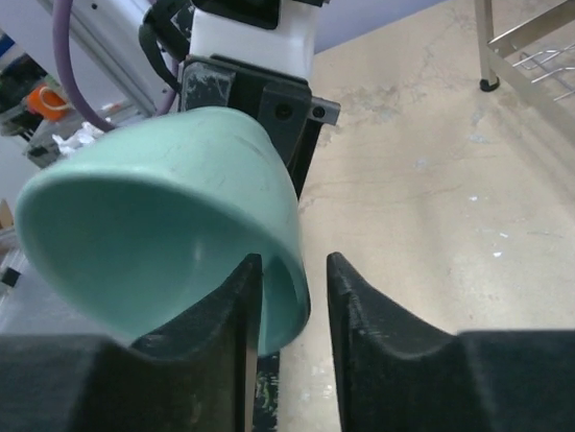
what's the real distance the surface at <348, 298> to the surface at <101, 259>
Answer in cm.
9.5 centimeters

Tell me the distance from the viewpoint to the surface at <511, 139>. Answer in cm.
45.2 centimeters

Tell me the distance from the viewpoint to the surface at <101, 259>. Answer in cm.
14.8 centimeters

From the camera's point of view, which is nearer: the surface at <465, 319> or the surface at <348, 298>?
The surface at <348, 298>

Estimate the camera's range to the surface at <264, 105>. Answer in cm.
18.0 centimeters

